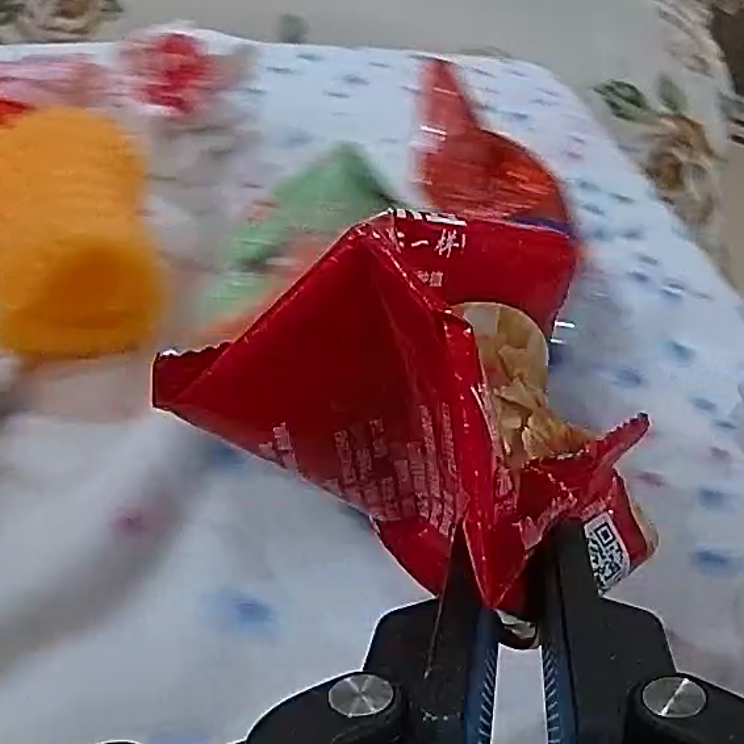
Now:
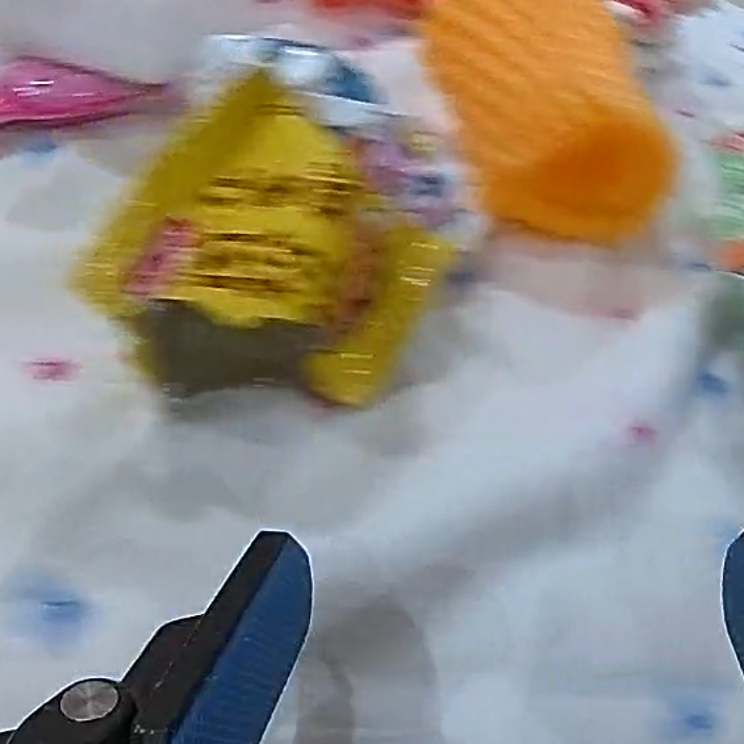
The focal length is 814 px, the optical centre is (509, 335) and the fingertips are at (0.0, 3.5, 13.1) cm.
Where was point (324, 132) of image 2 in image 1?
out of view
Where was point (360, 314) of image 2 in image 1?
out of view
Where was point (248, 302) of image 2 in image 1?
out of view
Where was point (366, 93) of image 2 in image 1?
out of view
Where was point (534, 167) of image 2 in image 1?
[28, 306]
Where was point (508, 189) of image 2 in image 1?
[12, 330]
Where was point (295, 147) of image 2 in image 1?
out of view
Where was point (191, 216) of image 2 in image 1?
out of view
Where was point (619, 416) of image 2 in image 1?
[108, 513]
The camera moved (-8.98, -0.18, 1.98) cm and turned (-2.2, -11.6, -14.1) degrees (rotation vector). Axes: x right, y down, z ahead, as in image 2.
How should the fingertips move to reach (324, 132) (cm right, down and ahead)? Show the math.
Same point in image 1: out of view, so can't triangulate
Depth ~ 14.7 cm
Right of the camera ~ -3.5 cm
Down from the camera ~ -3.8 cm
From the fingertips = (right, down, depth) - fingertips = (-3.5, -3.8, 14.7) - (0.0, 3.5, 13.1) = (-3.5, -7.3, 1.6) cm
Would the fingertips close on that exact spot? no
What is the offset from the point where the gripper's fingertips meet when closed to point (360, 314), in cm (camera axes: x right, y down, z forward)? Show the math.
Same point in image 1: out of view, so can't triangulate
Depth ~ 16.8 cm
Right of the camera = (x - centre x) * depth / focal length = (360 - 509) * 16.8 / 814 = -3.1 cm
Down from the camera = (y - centre y) * depth / focal length = (314 - 335) * 16.8 / 814 = -0.4 cm
From the fingertips = (right, down, depth) - fingertips = (-3.1, -0.4, 16.8) - (0.0, 3.5, 13.1) = (-3.1, -3.9, 3.7) cm
Would the fingertips close on that exact spot? no
